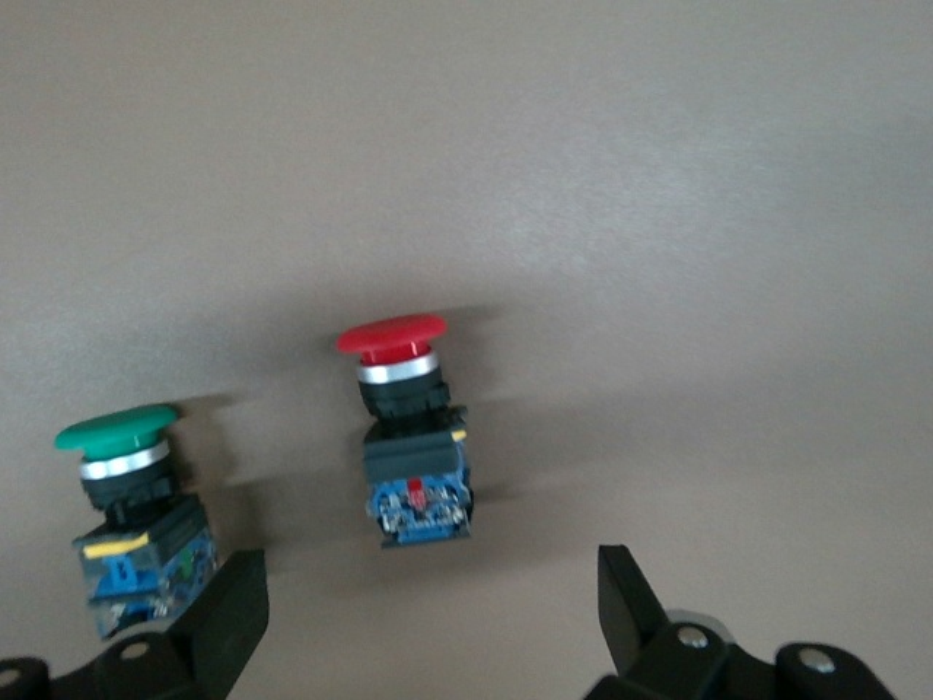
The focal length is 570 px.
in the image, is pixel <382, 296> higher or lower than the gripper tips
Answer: Higher.
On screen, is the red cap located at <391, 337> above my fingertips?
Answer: Yes.
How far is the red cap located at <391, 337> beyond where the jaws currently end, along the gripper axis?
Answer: 1.5 inches.
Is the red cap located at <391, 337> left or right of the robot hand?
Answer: Left.
